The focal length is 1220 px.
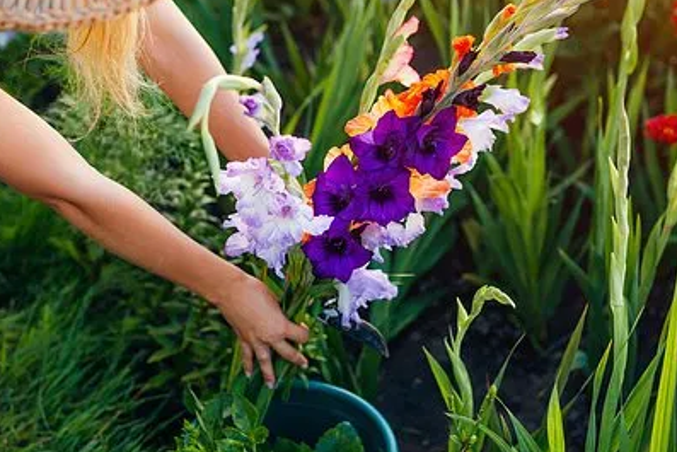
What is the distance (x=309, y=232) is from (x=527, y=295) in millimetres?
857

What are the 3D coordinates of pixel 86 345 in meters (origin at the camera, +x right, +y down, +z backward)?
(-0.49, 0.23, -2.35)

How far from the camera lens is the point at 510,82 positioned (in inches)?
87.8

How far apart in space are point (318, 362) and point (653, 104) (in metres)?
1.05

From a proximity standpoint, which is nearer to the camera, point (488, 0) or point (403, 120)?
point (403, 120)

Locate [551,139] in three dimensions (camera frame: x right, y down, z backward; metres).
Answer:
(0.47, -0.19, -2.68)

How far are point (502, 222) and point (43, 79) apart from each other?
46.2 inches

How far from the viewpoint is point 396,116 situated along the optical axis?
4.96ft

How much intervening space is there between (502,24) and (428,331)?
1.11 metres

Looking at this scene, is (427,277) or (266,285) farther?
(427,277)

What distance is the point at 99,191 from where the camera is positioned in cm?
159

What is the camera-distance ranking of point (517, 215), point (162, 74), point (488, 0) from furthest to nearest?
1. point (488, 0)
2. point (517, 215)
3. point (162, 74)

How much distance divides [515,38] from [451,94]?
0.11 metres

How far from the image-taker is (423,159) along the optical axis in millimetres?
1498

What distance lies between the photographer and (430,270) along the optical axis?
2.58m

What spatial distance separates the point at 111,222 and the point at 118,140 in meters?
0.84

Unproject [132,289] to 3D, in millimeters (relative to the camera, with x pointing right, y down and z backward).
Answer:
(-398, 122, -2358)

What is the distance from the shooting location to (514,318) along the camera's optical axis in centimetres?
239

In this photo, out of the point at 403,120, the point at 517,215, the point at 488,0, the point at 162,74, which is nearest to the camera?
the point at 403,120

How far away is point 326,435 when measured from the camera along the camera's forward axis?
5.84 ft

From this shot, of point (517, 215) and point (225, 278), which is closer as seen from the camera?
point (225, 278)

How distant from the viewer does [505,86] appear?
2272mm

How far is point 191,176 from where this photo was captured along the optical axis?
2.29 meters
